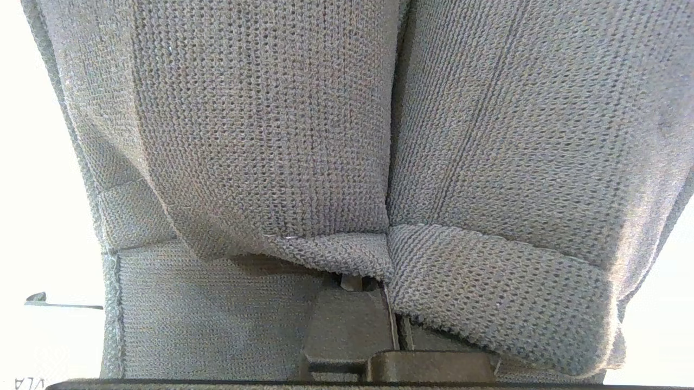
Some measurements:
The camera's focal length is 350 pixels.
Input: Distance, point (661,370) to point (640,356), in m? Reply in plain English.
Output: distance from point (661,370) to point (640,356) is roughly 0.04 m
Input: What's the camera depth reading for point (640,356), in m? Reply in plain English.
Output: Along the camera's viewing axis, point (640,356) is 0.62 m out.
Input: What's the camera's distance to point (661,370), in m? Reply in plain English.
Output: The range from the camera to point (661,370) is 0.62 m.
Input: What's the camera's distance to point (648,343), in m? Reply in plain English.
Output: From where the picture was taken, point (648,343) is about 0.63 m away.
